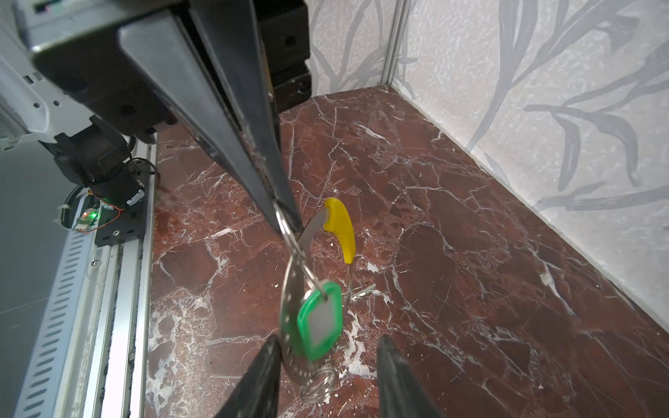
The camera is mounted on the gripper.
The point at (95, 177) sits 0.351 m from the camera.
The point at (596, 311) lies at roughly 0.367 m from the camera.
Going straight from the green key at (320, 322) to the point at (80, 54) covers 0.120 m.
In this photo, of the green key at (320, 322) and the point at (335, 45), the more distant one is the point at (335, 45).
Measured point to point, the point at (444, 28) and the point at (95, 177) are 0.802 m apart.
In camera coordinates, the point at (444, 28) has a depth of 0.607 m.
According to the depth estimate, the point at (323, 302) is 0.094 m from the camera.
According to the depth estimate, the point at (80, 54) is 0.076 m from the camera.
